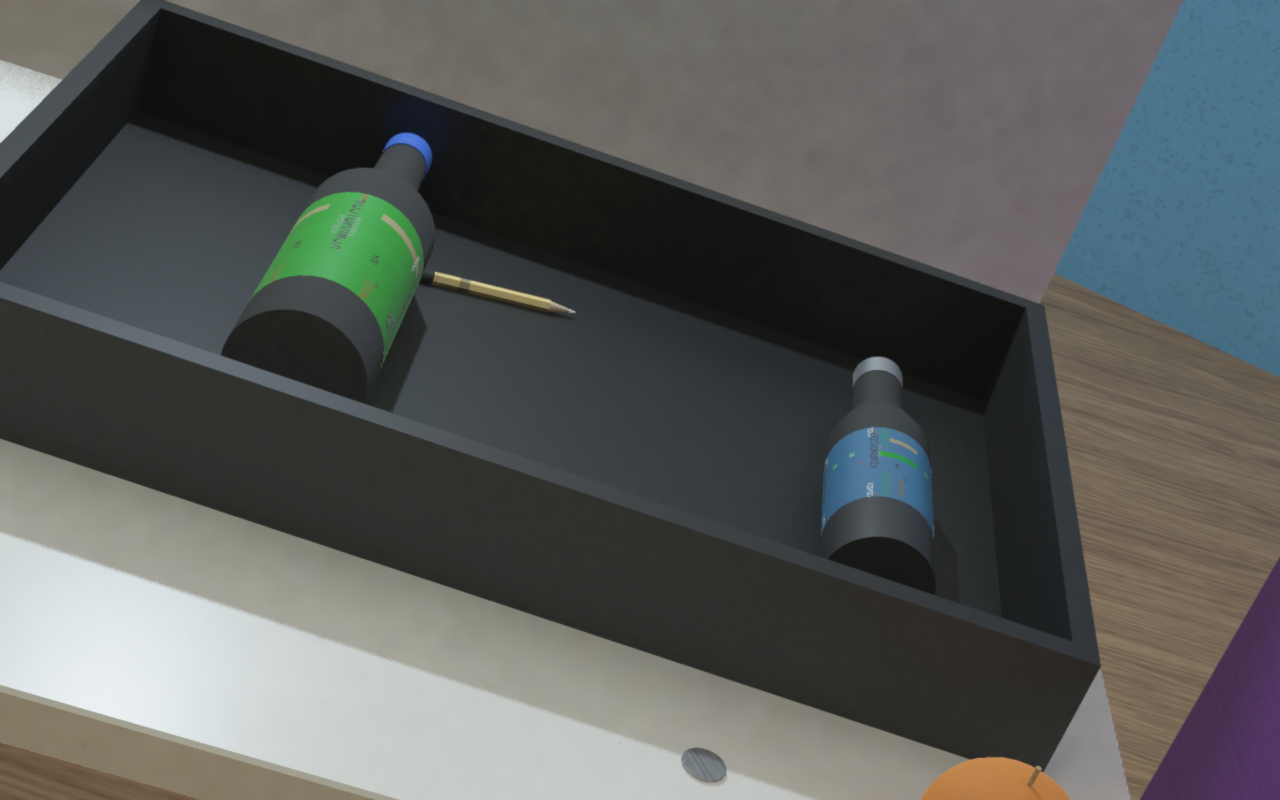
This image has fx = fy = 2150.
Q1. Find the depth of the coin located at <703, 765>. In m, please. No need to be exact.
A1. 1.0 meters

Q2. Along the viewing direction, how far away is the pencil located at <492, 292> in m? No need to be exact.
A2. 1.3 meters

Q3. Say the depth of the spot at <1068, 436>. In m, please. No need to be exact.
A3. 2.9 meters

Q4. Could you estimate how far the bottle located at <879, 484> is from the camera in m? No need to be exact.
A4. 1.1 meters

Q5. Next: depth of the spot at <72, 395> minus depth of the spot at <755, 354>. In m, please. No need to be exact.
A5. -0.3 meters

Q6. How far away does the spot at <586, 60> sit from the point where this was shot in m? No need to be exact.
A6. 1.5 meters

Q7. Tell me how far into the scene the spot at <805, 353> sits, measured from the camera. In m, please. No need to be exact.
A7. 1.4 meters

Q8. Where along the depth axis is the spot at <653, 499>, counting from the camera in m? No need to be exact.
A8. 1.2 meters

